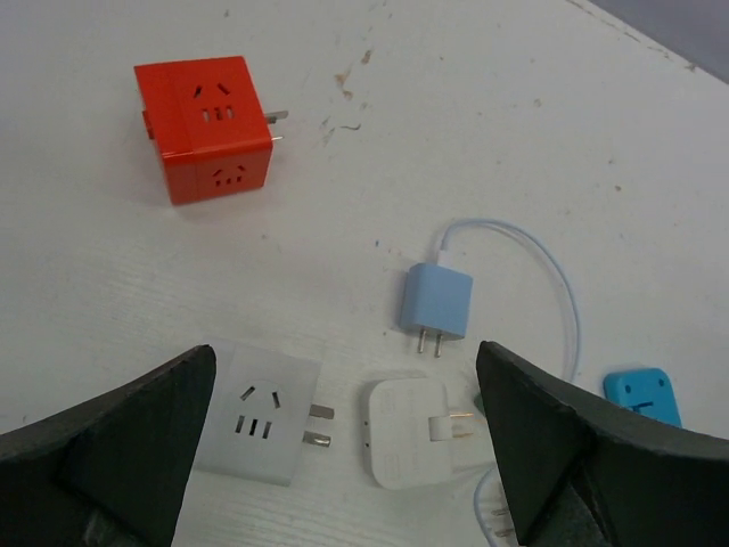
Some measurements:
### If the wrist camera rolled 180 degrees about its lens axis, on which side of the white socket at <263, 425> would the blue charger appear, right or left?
left

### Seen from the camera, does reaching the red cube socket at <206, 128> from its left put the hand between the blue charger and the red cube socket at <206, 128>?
no

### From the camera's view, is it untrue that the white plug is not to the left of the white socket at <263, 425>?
no

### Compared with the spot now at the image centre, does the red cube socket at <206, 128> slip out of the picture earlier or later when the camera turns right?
earlier

